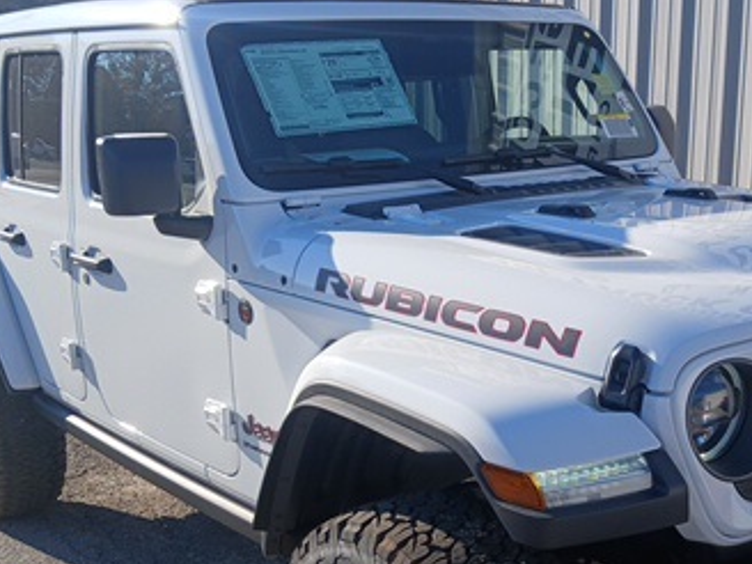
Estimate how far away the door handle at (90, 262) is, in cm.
338.6
